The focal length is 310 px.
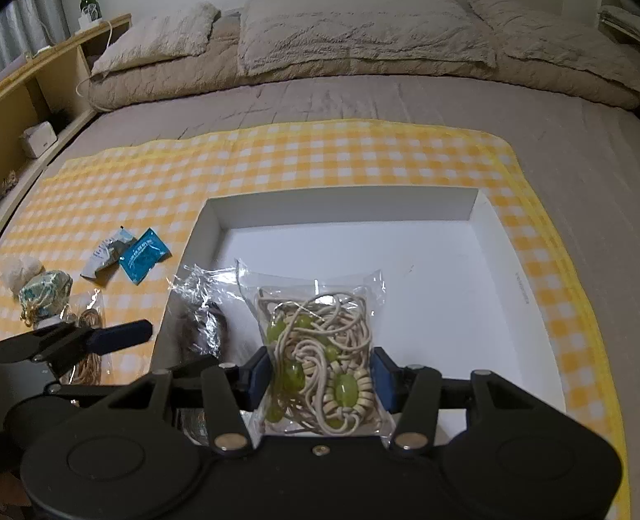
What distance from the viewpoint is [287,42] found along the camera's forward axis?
0.66 meters

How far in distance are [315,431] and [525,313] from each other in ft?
0.73

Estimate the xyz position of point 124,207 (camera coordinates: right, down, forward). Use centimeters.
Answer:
(-32.9, -9.2, 43.8)

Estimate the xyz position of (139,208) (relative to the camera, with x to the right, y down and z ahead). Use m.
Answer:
(-0.292, -0.086, 0.433)

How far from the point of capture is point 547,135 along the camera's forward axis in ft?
1.61

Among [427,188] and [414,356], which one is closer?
[414,356]

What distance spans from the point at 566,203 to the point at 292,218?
1.387ft

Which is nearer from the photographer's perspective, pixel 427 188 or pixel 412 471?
pixel 412 471

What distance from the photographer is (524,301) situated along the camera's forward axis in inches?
9.23

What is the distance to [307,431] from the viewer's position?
0.384 ft

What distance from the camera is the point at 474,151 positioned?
1.449 ft

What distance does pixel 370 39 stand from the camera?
652mm

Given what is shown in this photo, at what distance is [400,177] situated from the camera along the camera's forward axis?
16.24 inches

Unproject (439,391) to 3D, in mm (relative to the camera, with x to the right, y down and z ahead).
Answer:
(34, 36, 76)

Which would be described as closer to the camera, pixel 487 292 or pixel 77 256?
pixel 487 292

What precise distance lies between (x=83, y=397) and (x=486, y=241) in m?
0.38

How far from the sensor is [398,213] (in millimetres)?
349

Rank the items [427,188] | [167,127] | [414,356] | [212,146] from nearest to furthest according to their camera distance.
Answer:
[414,356] < [427,188] < [212,146] < [167,127]

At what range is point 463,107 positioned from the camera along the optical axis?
0.56 m

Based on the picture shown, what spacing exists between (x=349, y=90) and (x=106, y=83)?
0.76 meters

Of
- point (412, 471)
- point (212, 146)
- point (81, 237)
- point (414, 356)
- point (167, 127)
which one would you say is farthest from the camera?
point (167, 127)

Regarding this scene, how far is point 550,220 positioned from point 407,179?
0.727ft

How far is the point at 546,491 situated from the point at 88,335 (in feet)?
0.81
